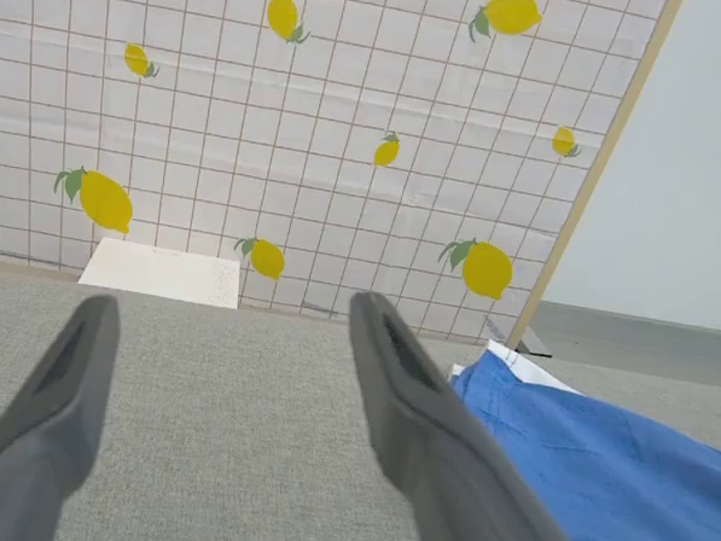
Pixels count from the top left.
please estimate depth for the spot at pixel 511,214 0.941m
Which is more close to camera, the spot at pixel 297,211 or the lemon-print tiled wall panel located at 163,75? the lemon-print tiled wall panel located at 163,75
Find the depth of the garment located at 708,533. 0.302m
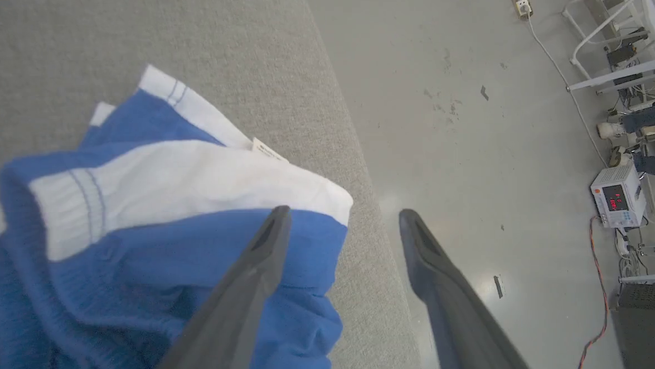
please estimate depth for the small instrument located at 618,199 1.495m
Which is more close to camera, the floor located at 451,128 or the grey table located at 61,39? the grey table
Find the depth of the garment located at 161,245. 0.128m
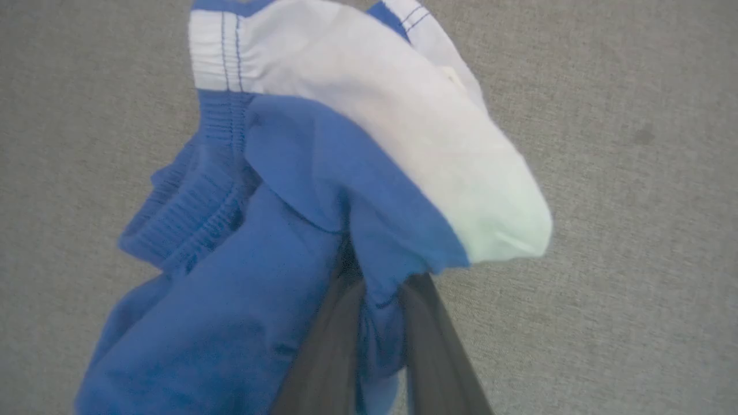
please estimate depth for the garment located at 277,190 0.090m
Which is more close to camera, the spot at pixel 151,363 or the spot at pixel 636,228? the spot at pixel 151,363
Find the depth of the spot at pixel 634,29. 0.147m
